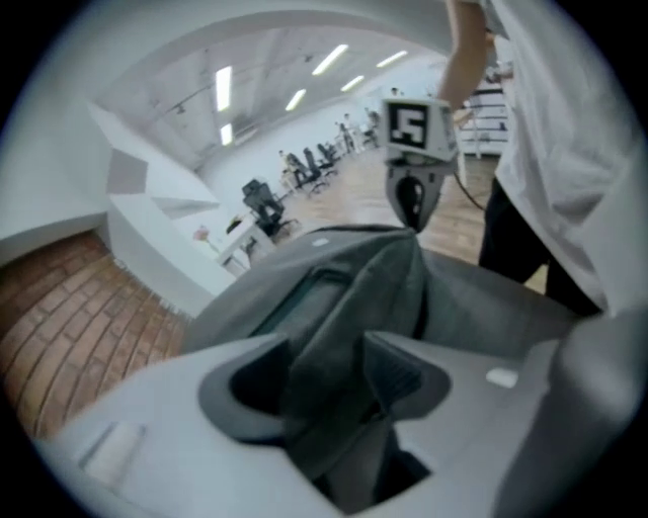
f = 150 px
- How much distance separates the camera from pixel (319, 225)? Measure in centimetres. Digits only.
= 239.3
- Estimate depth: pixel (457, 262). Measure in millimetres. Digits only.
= 192
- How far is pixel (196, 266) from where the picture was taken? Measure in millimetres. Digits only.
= 701
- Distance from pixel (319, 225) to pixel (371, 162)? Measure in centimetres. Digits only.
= 259.6
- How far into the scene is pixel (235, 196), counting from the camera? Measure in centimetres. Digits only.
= 418.4
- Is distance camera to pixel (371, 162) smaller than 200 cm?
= No
